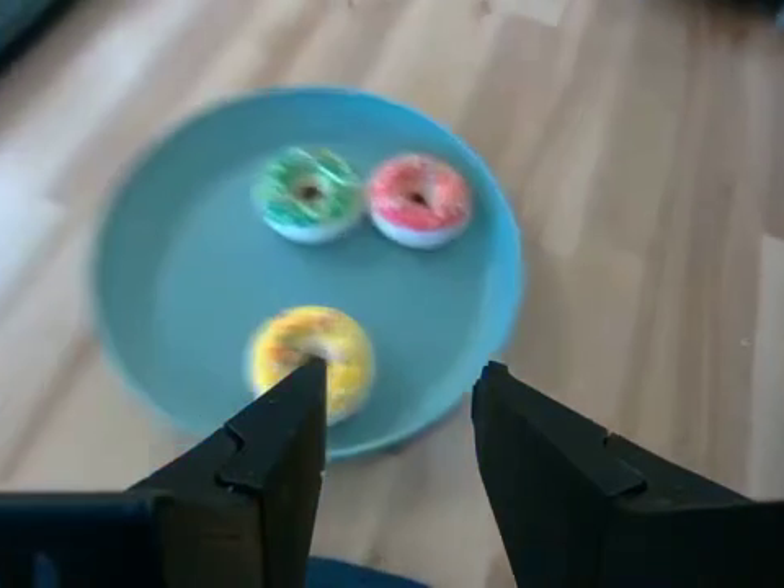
Query: In this picture, the tiny yellow-iced donut at [309, 332] is left of the gripper or right? Tell me briefly.
Result: left
Query: Does the hand have to go higher or lower in its camera image to point at the pink donut at [417, 188]? Answer in a sentence.
Result: It has to go up to point at the pink donut at [417, 188].
Query: how far is the tiny green donut at [309, 185] away from the gripper tips
Answer in a sentence.
Result: It's 166 millimeters.
Query: Could you estimate how far the pink donut at [417, 188] is from the camera? Answer in a sentence.
Result: It's 254 millimeters away.
Query: What's the horizontal offset of the pink donut at [417, 188] from the tool tip in this view? Tell me briefly.
Result: Approximately 16 millimeters right.
Query: how far in front of the tool tip is the tiny yellow-iced donut at [309, 332], along the approach
Tell me briefly.
Result: 101 millimeters along the approach axis.
